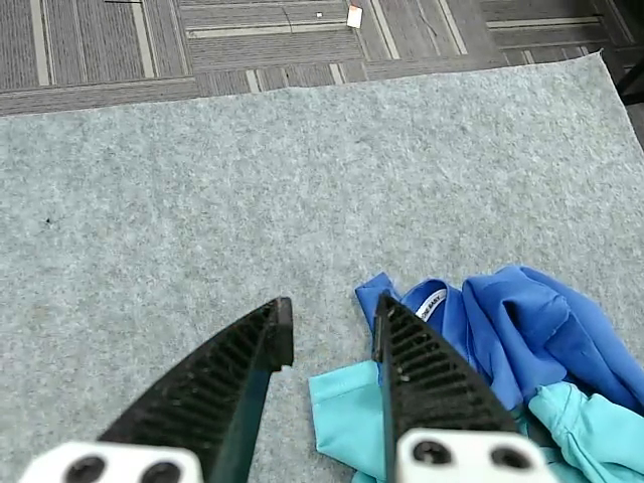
The scene depth at the blue shirt located at <513, 322> is 25.9 cm.
The Euclidean distance from the blue shirt located at <513, 322> to the surface at <571, 322> measures 3.3 cm.
From the camera, the surface at <610, 174> is more distant than the surface at <274, 253> by 6.4 cm.
The scene depth at the surface at <571, 322> is 26.0 cm.
The picture puts the surface at <321, 113> at a depth of 33.0 cm.
